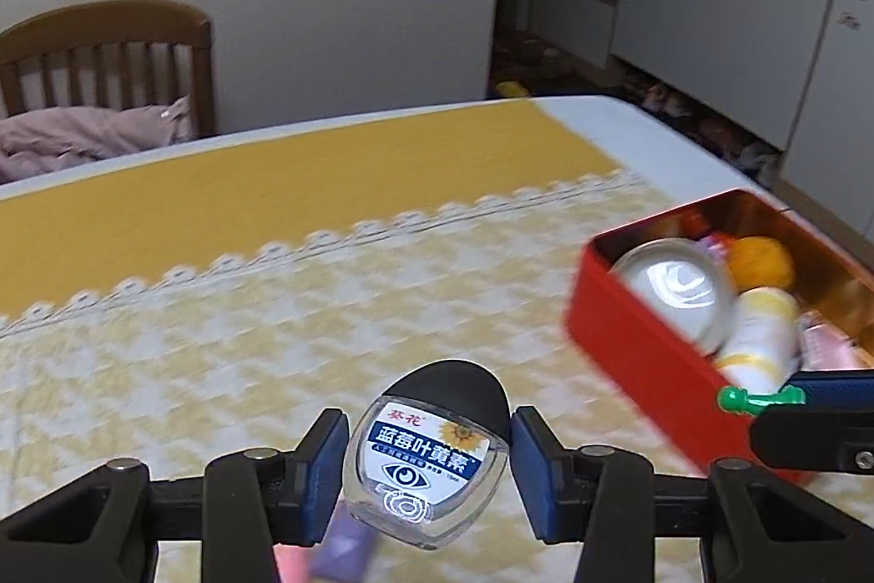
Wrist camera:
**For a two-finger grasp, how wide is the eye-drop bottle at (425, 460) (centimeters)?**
3.7 cm

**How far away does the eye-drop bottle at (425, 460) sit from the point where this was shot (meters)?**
0.145 m

